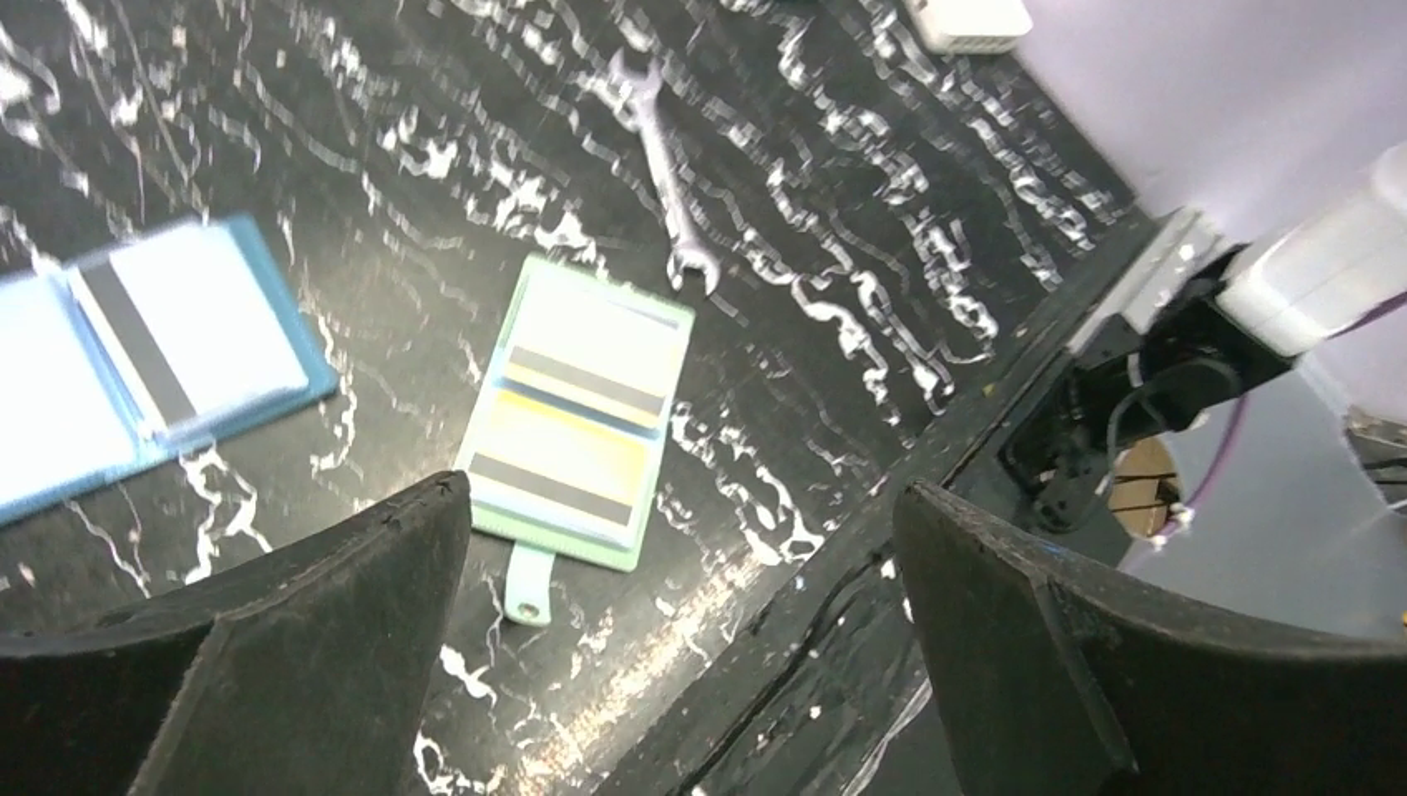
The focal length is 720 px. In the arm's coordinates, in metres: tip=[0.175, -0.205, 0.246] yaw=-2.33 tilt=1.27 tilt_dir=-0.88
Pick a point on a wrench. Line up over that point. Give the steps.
Wrench: at (691, 257)
Going straight down, the gripper lands at: (521, 594)
Gap right in the picture ≈ 0.091 m
Gap up in the picture ≈ 0.212 m
Picture right, in the arm's axes = (cos(yaw), sin(yaw)) = (cos(-2.33), sin(-2.33)) = (-0.688, -0.725)
Picture up, in the arm's axes = (-sin(yaw), cos(yaw)) = (0.725, -0.688)
Move = gap right × picture right + gap up × picture up = 0.091 × (-0.688, -0.725) + 0.212 × (0.725, -0.688) = (0.091, -0.212) m
New position = tip + move = (0.175, -0.205) + (0.091, -0.212) = (0.266, -0.417) m
Distance to move = √(0.091² + (-0.212)²) = 0.231 m
Already lined up (within 0.02 m)? 0.231 ≥ 0.02, so no
